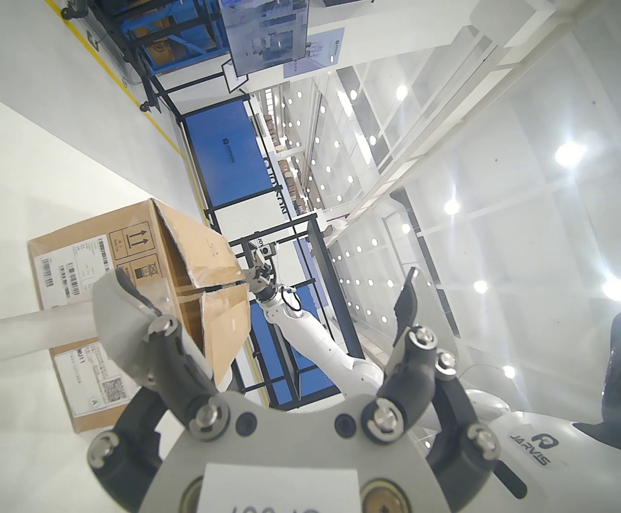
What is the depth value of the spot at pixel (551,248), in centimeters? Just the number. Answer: 356.4
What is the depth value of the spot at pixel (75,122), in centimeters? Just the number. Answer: 125.0
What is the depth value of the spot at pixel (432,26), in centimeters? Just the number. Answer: 303.4
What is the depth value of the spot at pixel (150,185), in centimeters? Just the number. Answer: 199.0
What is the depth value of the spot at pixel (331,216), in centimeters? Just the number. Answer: 637.2
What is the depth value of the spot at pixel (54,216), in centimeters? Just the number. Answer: 29.9
